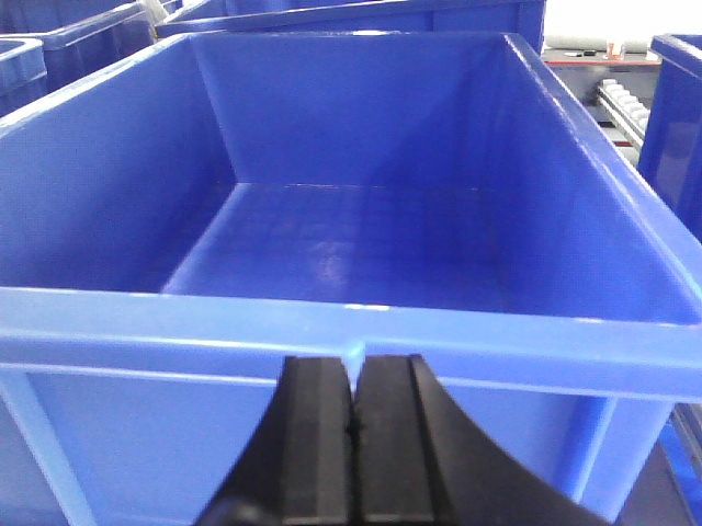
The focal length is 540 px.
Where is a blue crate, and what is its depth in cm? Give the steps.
Location: (520, 16)
Opposite edges: (160, 25), (542, 25)
Size in pixels = 542 - 160 = 382 px
Real size ≈ 46.5 cm
Distance from the camera = focal length · real size / size in pixels = 540 · 46.5 / 382 = 65.7 cm
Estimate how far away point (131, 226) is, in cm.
46.1
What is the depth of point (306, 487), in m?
0.072
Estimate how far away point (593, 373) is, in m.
0.158
